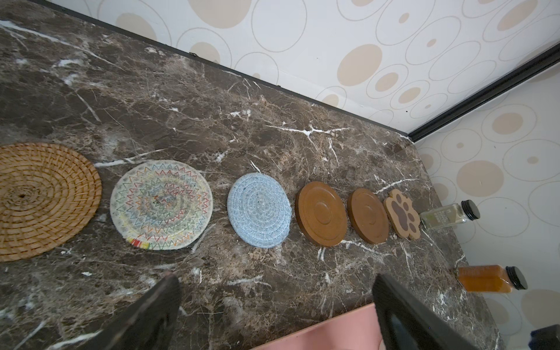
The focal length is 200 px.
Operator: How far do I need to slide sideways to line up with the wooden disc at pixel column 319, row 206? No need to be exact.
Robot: 3 in right to line up with the wooden disc at pixel column 319, row 206.
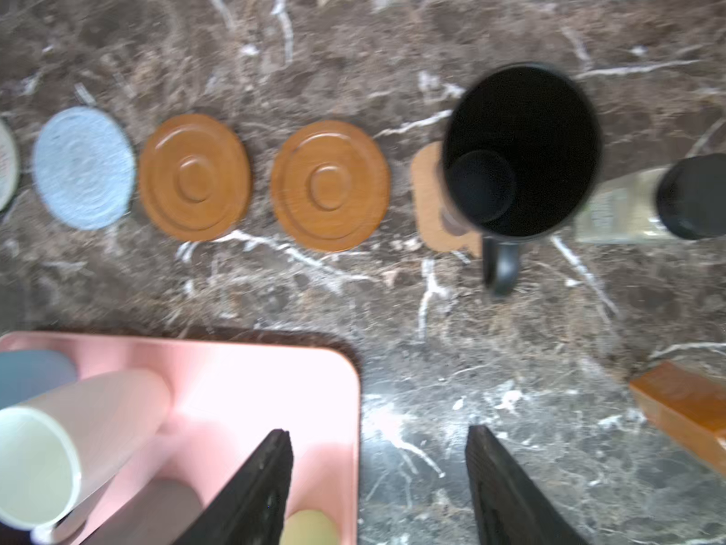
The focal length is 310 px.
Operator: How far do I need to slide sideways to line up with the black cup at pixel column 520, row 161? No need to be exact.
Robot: 5 in right to line up with the black cup at pixel column 520, row 161.
